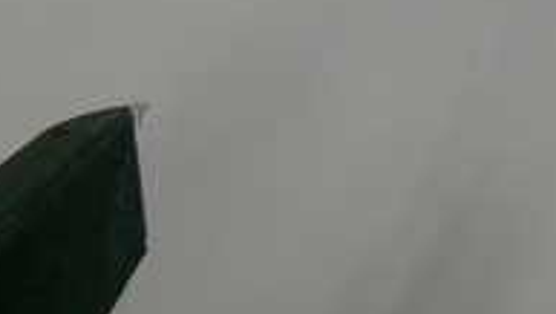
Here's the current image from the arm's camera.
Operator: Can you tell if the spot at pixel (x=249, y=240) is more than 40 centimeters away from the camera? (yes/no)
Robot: no
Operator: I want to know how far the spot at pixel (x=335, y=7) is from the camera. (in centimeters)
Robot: 24.4 centimeters
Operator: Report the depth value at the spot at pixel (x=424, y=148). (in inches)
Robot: 8.0 inches
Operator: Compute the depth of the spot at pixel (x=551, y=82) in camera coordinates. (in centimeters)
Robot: 20.4 centimeters
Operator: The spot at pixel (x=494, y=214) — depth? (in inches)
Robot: 7.4 inches
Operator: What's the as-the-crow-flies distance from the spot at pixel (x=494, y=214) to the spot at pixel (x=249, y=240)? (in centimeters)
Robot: 7.7 centimeters
